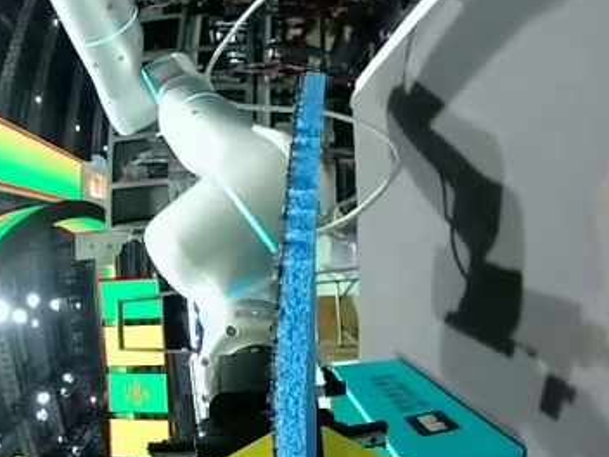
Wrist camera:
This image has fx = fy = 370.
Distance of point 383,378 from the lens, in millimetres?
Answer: I'd say 543 mm.
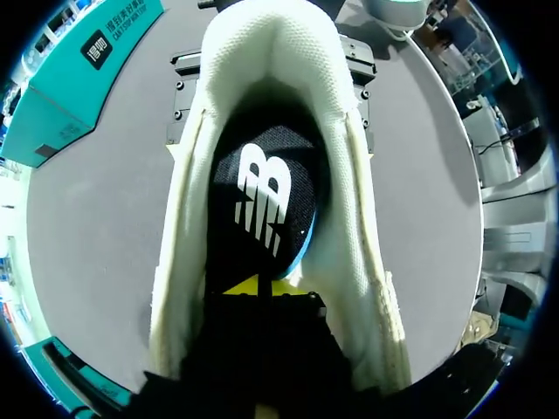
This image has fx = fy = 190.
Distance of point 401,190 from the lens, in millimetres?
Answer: I'd say 154 mm.
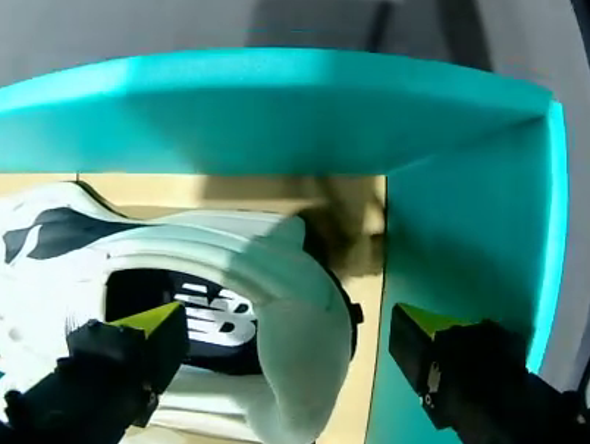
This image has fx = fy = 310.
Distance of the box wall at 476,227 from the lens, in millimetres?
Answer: I'd say 98 mm.
